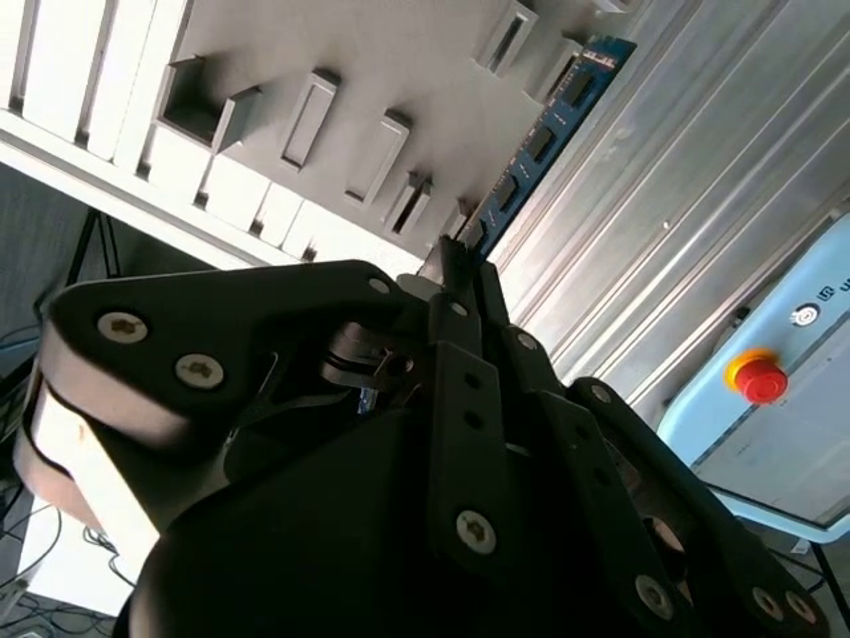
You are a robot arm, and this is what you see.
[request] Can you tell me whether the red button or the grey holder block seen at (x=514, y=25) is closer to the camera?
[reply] grey holder block
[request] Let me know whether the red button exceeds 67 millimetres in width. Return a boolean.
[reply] False
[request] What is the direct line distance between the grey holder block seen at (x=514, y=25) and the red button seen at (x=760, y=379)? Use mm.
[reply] 266
